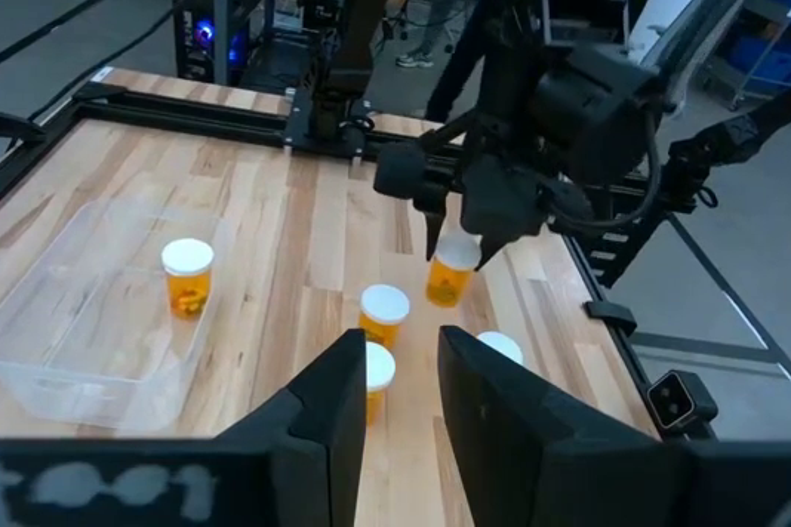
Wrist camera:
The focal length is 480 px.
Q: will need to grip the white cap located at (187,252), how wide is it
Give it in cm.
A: Looks like 4.4 centimeters.
